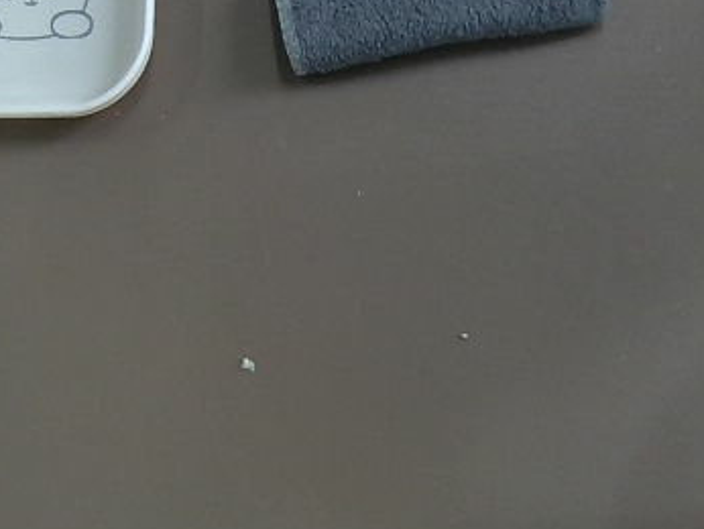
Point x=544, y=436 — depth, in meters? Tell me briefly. Point x=544, y=436 sits 0.347m from the camera.
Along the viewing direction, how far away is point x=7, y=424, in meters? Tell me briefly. Seen from the camera, point x=7, y=424 lies at a depth of 0.371m.
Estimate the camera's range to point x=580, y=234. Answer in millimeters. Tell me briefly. The range from the camera to point x=580, y=234 is 356mm.
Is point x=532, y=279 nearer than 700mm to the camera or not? yes
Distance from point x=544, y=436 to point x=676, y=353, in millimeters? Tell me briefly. The actual distance between point x=676, y=353 and point x=544, y=436 is close to 56mm.
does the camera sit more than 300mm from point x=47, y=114 yes
